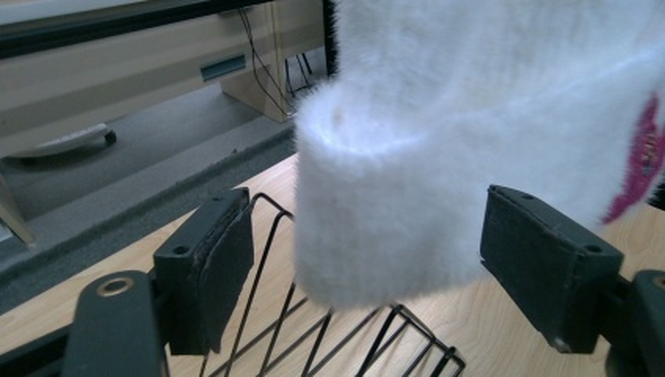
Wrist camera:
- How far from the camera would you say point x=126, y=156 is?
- approx. 1.57 m
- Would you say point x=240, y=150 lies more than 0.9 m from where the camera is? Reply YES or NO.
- YES
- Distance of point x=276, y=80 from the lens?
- approx. 1.66 m
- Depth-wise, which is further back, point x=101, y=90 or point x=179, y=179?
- point x=179, y=179
